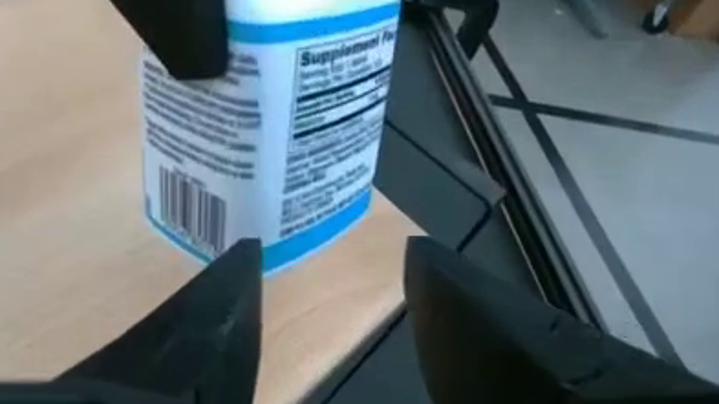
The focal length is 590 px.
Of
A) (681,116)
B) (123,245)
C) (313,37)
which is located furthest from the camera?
(681,116)

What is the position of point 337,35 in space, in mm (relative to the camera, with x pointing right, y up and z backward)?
(-4, 29, -103)

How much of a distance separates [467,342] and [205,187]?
54 mm

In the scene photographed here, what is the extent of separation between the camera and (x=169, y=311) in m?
0.073

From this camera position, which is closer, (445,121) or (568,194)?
(445,121)

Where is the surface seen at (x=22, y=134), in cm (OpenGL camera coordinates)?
(-10.9, 2.1, -17.6)

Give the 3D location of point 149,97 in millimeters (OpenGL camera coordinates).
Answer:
(-40, 20, -107)

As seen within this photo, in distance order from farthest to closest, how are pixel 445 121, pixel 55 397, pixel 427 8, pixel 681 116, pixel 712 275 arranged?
pixel 681 116 → pixel 712 275 → pixel 427 8 → pixel 445 121 → pixel 55 397

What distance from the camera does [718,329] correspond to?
1809 millimetres

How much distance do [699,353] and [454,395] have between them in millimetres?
1881

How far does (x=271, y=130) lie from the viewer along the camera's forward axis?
0.102 metres

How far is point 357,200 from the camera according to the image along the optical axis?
13.0 cm

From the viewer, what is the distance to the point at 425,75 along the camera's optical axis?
575 mm

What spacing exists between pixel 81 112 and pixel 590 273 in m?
1.758

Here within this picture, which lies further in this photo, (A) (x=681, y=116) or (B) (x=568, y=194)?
(A) (x=681, y=116)

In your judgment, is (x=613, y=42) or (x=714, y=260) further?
(x=613, y=42)

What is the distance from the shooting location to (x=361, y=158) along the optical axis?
0.407 ft

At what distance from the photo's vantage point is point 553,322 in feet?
0.249

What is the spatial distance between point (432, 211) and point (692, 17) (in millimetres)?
3580

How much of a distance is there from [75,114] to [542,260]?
346 millimetres

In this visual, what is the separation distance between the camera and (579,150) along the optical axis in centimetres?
221.1

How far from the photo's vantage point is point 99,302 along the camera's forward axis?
15.2 cm

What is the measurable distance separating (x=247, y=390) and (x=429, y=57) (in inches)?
21.60
